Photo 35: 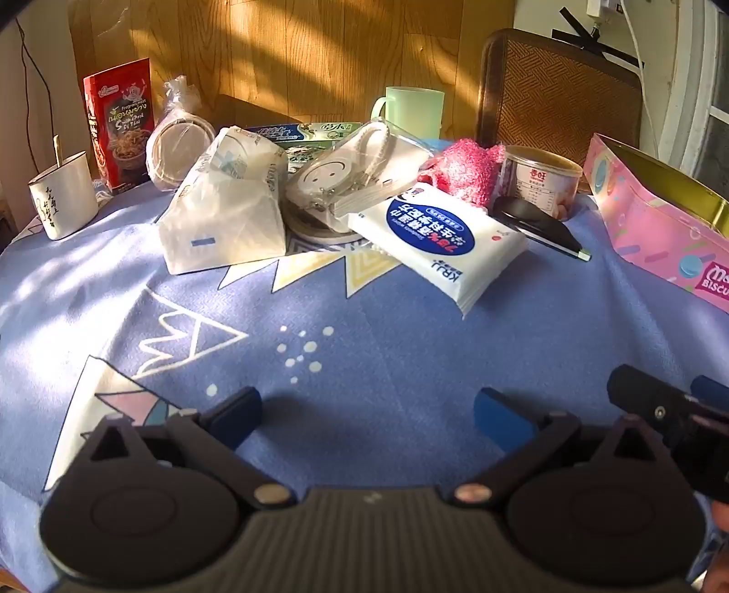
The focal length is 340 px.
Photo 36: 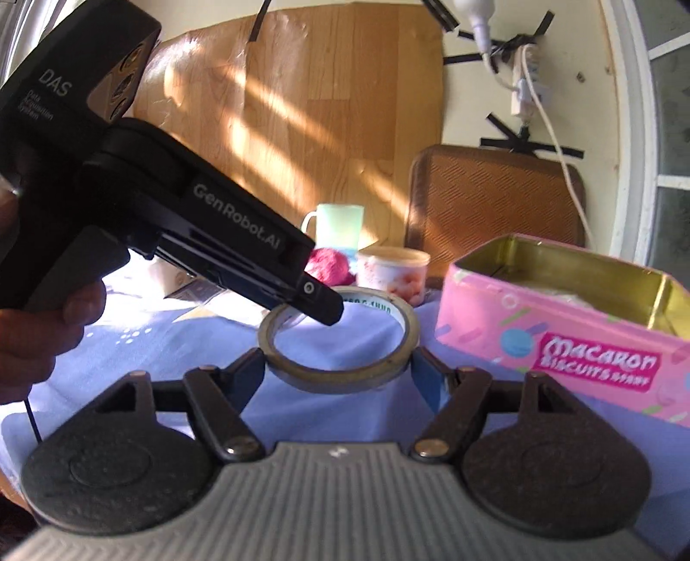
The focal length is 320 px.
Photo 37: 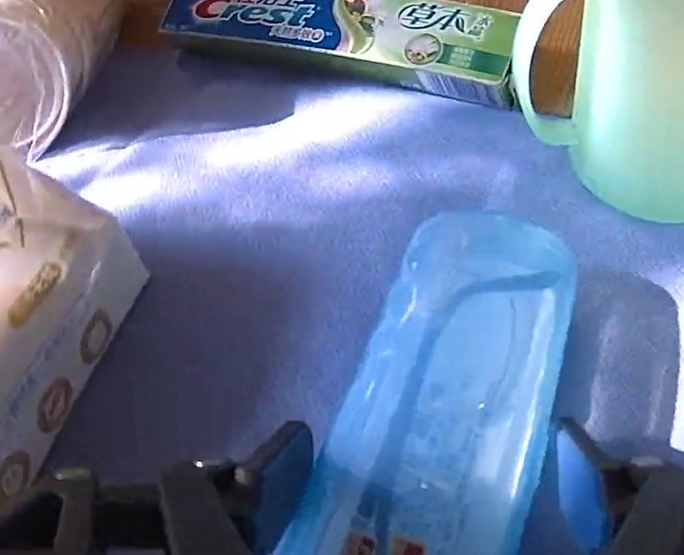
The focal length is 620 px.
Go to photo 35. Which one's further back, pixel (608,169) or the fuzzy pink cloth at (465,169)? Pixel (608,169)
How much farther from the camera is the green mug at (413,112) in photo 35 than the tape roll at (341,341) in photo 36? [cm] 11.3 centimeters
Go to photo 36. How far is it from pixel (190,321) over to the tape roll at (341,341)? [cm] 15.1 centimeters
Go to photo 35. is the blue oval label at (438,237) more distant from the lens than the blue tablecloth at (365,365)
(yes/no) Yes
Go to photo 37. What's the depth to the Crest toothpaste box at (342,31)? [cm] 29.8 centimeters
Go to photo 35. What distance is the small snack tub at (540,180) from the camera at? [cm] 27.2 centimeters
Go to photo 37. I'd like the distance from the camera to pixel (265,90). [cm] 31.1 centimeters
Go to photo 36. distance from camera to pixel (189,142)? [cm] 67.4 centimeters
